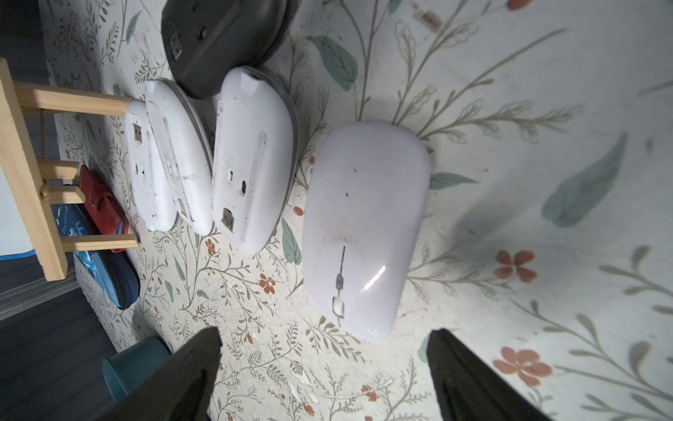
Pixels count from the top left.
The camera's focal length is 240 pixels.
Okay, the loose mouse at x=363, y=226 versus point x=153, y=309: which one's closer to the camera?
the loose mouse at x=363, y=226
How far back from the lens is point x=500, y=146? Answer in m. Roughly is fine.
0.09m
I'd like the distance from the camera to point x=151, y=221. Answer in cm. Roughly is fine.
23cm
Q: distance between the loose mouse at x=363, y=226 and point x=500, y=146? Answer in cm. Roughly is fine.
6cm
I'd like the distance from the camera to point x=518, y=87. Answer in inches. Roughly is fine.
3in
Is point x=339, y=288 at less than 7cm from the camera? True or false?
false
